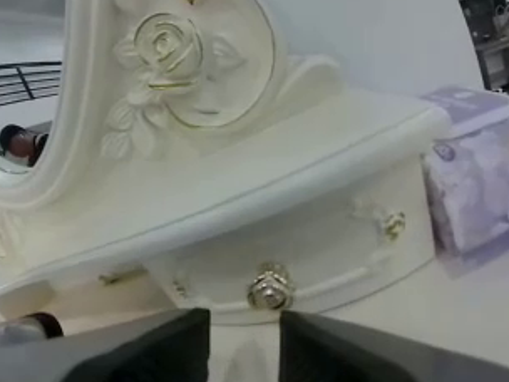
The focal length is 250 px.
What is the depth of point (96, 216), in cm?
29.6
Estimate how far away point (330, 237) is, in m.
0.118
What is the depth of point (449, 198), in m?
0.101
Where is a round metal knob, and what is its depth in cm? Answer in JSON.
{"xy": [270, 290], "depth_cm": 12.5}
